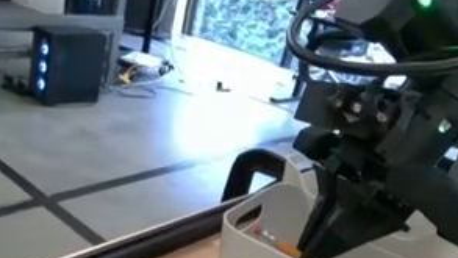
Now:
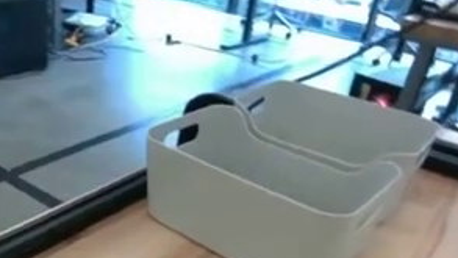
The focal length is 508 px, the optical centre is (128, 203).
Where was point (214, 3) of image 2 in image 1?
[268, 56]
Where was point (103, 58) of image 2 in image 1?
[153, 97]
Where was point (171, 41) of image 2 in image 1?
[221, 88]
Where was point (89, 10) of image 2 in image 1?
[145, 50]
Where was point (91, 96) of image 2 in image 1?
[137, 132]
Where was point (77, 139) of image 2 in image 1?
[118, 174]
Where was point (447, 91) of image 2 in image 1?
out of view
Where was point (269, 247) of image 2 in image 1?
out of view
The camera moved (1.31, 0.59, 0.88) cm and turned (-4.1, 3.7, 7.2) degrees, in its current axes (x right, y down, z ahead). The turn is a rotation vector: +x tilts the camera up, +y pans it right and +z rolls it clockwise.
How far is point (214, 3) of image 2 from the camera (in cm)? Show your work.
In image 1: (268, 56)
Lens distortion: small
Corrected for the turn = (268, 56) rotated by (4.1, -3.7, -7.2) degrees = (214, 4)
Disparity in y = 4 − 3 = 1 px, too small to triangulate
Estimated depth ≈ 459.4 cm
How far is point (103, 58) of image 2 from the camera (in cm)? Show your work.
In image 1: (153, 97)
Lens distortion: small
Corrected for the turn = (153, 97) rotated by (4.1, -3.7, -7.2) degrees = (104, 58)
Disparity in x = 104 − 103 = 1 px, too small to triangulate
Estimated depth ≈ 379.4 cm
